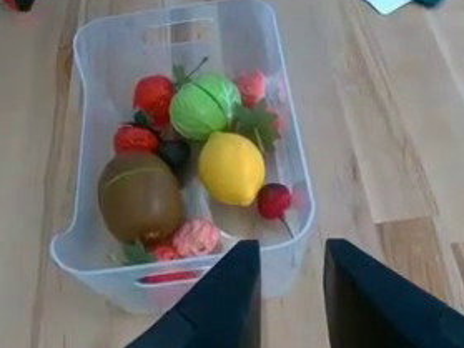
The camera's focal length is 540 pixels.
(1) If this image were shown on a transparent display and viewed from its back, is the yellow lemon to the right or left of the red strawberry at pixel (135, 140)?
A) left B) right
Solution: A)
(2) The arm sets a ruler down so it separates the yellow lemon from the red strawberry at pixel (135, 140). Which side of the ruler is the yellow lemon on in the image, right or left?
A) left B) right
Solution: B)
